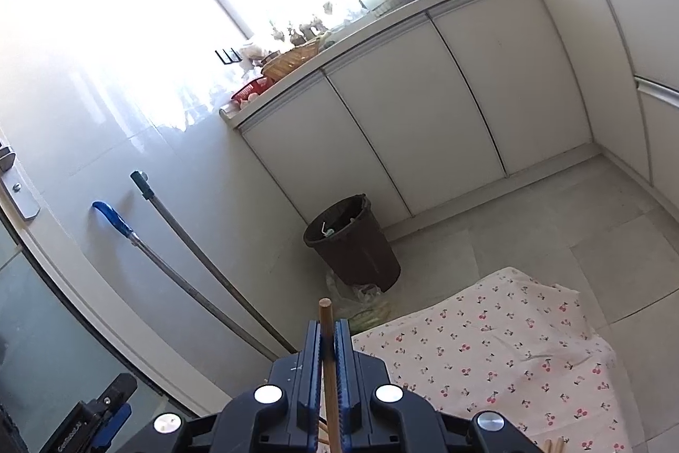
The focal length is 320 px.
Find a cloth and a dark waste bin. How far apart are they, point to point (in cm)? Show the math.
Cloth: pixel (514, 346), depth ≈ 39.5 cm
Dark waste bin: pixel (356, 251), depth ≈ 102.9 cm
Gap across the image ≈ 22.2 cm
Depth gap = 102.9 − 39.5 = 63.4 cm
Straight-line distance = √(gap across the image² + depth gap²) = √(22.2² + 63.4²) = 67.2 cm
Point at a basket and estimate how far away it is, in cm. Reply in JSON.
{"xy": [292, 59], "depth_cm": 103.9}
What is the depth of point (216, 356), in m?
0.735
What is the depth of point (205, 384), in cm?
56.1
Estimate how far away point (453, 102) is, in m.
0.932
